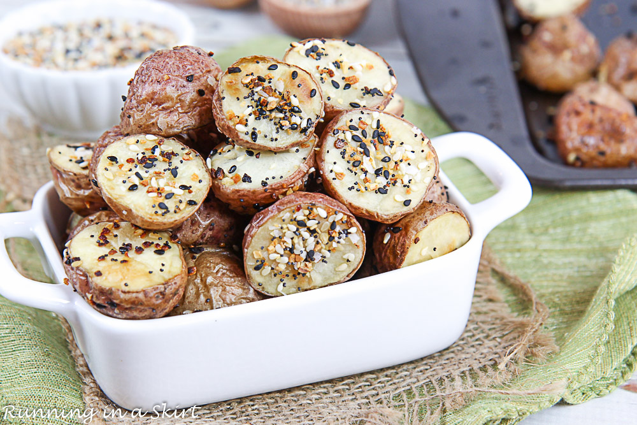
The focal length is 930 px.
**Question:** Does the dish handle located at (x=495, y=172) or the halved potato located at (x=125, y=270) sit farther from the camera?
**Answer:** the dish handle

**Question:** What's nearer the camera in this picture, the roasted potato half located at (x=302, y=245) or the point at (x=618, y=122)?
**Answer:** the roasted potato half located at (x=302, y=245)

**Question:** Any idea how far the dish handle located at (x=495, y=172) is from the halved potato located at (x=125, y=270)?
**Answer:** about 15.3cm

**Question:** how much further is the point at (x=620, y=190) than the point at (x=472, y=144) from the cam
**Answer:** about 7.5cm

